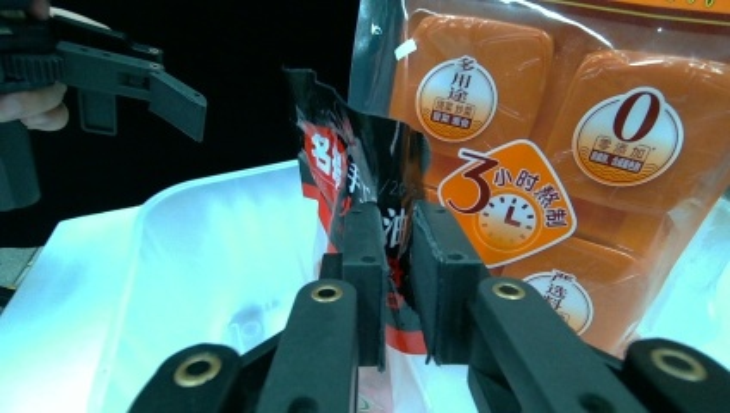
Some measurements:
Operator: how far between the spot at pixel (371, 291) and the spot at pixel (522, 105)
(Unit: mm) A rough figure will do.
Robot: 119
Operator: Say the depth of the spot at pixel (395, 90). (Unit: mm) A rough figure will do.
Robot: 177
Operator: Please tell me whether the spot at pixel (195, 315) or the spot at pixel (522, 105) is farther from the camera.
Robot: spot at pixel (195, 315)
